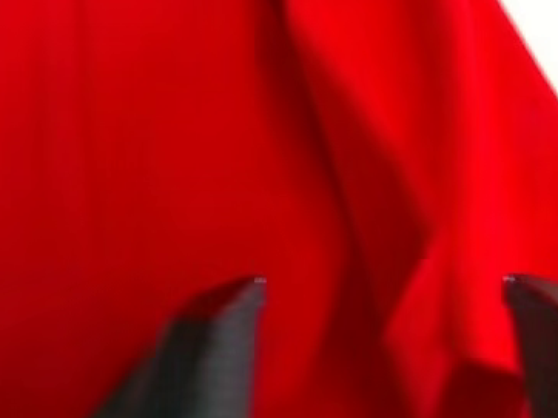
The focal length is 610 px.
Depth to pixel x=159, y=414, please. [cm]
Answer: Approx. 6.3 cm.
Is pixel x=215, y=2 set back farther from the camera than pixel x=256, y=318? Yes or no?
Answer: Yes.
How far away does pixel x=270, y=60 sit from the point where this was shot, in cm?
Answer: Approx. 14.8 cm.
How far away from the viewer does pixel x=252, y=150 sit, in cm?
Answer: Approx. 13.3 cm.
